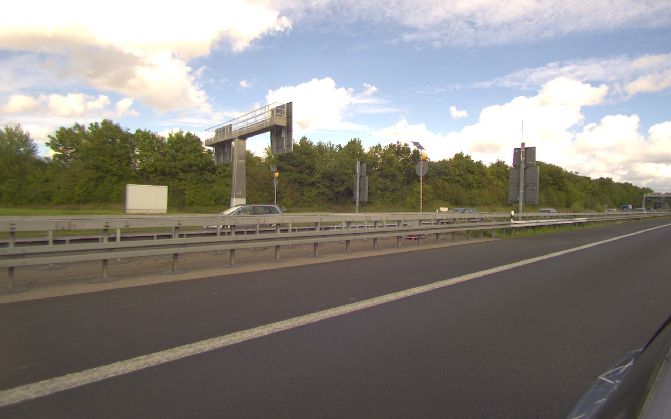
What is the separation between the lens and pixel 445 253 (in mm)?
10909

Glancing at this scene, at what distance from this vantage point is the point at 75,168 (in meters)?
41.8

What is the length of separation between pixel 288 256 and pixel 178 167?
136ft

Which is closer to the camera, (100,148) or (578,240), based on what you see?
(578,240)

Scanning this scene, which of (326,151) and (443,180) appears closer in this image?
(326,151)

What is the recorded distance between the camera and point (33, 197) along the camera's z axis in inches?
1560

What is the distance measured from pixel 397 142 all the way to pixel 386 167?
26.3 feet

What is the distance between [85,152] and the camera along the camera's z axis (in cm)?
4268

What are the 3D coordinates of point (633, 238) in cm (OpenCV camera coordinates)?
(1456, 154, 1673)

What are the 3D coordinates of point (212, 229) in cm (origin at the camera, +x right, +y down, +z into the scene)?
(-372, 74, 1089)

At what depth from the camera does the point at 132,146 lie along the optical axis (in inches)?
1827

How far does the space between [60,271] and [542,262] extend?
38.4ft

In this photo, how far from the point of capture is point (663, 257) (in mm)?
10456

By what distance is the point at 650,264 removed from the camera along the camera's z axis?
9.14 metres

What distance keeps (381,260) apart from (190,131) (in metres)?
46.0

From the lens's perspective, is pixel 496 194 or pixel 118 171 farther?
pixel 496 194

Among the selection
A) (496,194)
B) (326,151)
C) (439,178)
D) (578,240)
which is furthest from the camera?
(496,194)

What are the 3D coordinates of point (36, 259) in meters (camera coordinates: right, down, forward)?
(-4.93, 0.88, 5.81)

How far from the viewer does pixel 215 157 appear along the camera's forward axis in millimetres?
35279

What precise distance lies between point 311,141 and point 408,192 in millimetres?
19432

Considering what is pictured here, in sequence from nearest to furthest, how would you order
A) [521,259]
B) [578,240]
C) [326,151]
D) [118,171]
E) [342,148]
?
[521,259] < [578,240] < [118,171] < [326,151] < [342,148]

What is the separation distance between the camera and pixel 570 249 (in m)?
12.3

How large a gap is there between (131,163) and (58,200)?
947 centimetres
